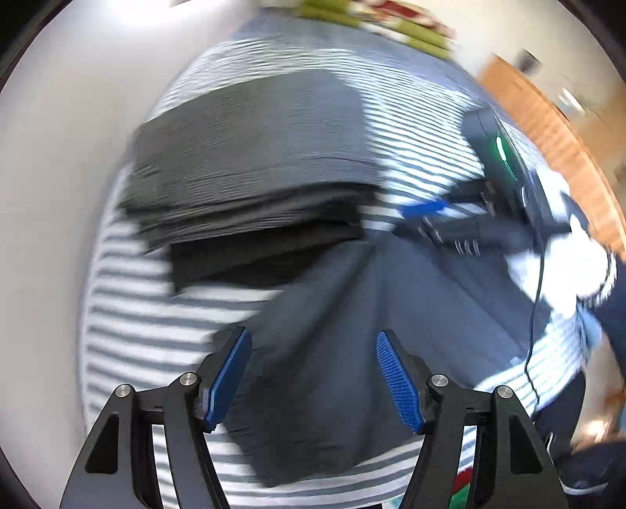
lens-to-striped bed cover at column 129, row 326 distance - 17.4cm.
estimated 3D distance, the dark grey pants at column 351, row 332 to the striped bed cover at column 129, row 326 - 20.8cm.
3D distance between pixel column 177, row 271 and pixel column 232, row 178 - 10.0cm.
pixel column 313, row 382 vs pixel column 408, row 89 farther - Pixel column 408, row 89.
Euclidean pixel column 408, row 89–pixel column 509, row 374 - 57.1cm.
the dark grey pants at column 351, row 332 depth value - 20.5cm.
